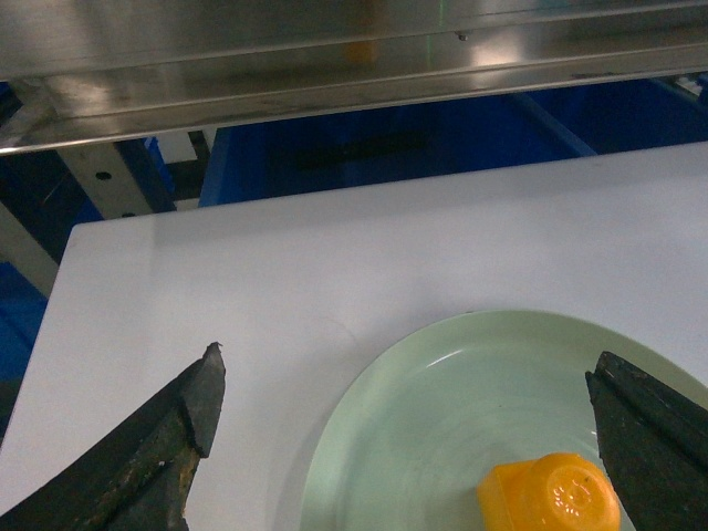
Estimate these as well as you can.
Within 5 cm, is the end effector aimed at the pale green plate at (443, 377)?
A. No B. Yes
A.
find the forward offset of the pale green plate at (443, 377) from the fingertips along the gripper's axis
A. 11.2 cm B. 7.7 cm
B.
